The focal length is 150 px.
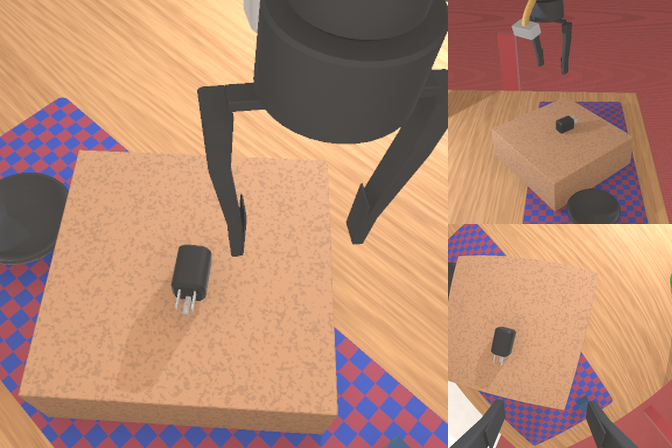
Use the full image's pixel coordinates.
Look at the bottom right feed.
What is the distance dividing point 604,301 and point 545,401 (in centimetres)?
23.4

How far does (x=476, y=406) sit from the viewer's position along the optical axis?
331 mm

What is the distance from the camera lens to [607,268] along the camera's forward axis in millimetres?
308

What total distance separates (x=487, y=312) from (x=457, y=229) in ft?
0.98

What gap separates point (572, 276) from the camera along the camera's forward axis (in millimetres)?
226

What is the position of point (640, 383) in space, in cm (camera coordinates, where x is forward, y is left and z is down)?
(34.2, -20.8, 11.5)

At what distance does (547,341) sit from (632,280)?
9.70 inches

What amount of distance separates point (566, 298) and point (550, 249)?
5.99 inches

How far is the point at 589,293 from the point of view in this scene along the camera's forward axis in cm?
23.0

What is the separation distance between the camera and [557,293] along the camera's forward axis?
228mm

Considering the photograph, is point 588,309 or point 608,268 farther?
point 608,268

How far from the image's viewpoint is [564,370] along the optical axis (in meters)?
0.24

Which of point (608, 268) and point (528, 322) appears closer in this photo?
point (528, 322)

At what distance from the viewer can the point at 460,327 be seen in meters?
0.23

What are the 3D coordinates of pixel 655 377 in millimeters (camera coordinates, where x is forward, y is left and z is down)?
(343, -257, 100)

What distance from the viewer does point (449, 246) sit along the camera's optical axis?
0.28 metres

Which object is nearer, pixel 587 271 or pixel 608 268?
pixel 587 271
